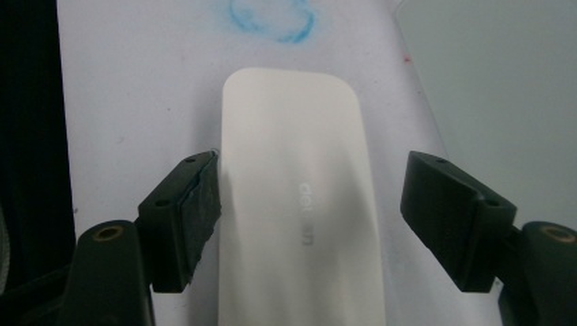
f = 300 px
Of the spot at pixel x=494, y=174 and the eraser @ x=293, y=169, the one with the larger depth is the spot at pixel x=494, y=174.
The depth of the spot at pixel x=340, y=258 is 11.2 centimeters.
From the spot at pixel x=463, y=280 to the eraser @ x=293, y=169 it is 6.7 centimeters.
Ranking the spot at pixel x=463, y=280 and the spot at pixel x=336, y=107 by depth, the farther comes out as the spot at pixel x=336, y=107.
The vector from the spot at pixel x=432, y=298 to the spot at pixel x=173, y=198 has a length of 13.4 centimeters.
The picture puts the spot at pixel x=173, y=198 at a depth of 6.7 centimeters.
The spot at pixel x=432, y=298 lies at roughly 14.2 centimeters from the camera.
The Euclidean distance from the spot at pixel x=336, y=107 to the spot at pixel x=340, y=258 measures 6.4 centimeters.
